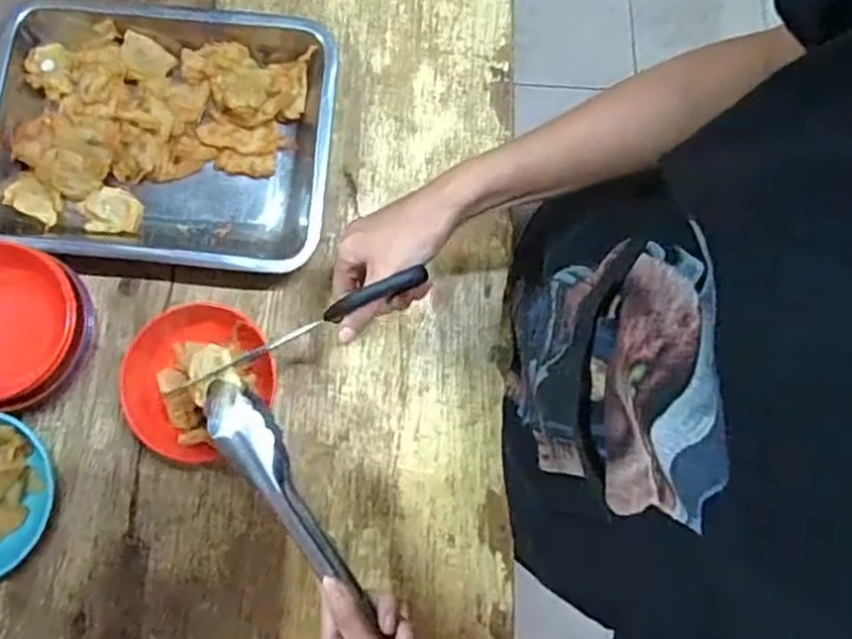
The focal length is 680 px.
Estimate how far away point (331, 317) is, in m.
0.444
